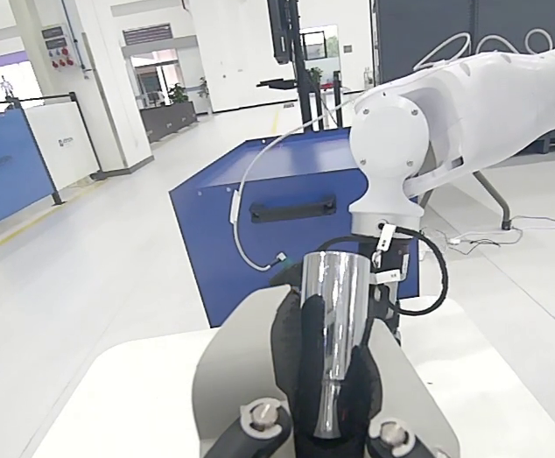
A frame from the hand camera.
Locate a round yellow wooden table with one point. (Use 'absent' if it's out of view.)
absent
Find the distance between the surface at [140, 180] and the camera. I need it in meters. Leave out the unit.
5.96
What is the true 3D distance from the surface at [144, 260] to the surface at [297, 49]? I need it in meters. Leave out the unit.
1.67
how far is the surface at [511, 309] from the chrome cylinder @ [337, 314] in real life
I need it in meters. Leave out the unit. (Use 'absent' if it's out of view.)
1.88
